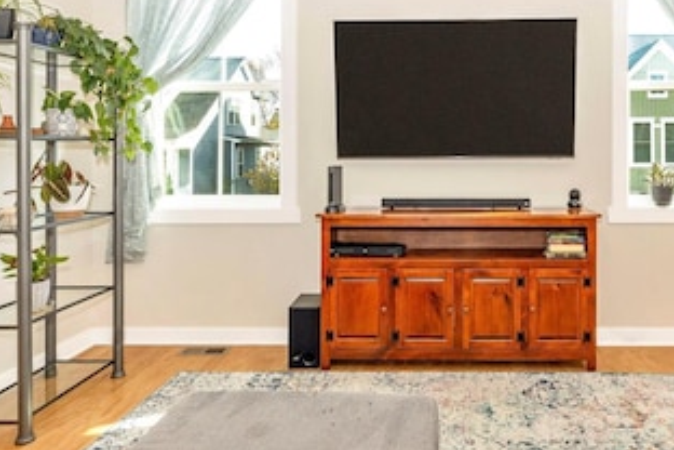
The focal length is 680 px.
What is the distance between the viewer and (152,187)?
439cm

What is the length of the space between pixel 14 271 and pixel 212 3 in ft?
6.26

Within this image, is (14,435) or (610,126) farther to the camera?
(610,126)

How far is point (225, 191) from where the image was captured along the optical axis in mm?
4493

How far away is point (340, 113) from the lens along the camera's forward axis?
408 cm

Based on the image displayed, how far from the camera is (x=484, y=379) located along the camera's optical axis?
3.54 meters

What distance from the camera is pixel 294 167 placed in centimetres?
428

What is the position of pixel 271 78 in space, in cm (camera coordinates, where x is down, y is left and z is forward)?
(-93, 40, 433)

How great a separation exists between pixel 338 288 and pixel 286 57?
1.47 m

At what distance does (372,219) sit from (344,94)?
83 cm

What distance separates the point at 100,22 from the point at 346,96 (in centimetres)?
164

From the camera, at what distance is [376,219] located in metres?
3.73

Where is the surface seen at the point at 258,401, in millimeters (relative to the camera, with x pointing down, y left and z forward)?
(523, 223, 2176)

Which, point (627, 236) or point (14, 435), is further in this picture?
point (627, 236)

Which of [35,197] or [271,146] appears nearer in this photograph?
[35,197]

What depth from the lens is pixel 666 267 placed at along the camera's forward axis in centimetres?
397

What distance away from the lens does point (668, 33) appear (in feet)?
12.8

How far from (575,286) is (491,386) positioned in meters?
0.71

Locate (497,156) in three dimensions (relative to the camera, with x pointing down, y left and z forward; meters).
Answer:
(-0.41, -0.97, 3.96)

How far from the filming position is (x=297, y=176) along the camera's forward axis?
169 inches

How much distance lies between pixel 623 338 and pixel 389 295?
1.51m
